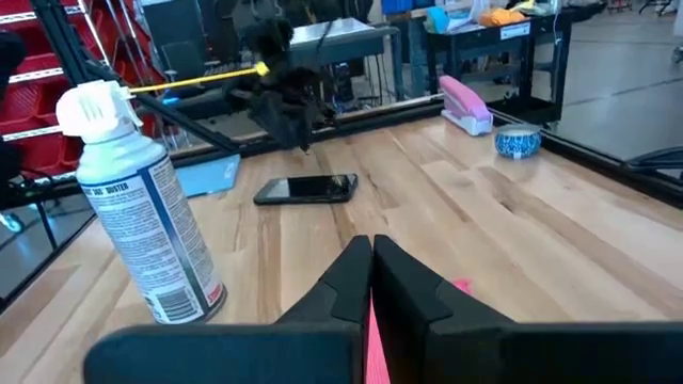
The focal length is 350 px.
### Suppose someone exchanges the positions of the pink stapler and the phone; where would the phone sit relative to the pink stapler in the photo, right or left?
right

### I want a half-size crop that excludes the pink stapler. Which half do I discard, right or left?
right

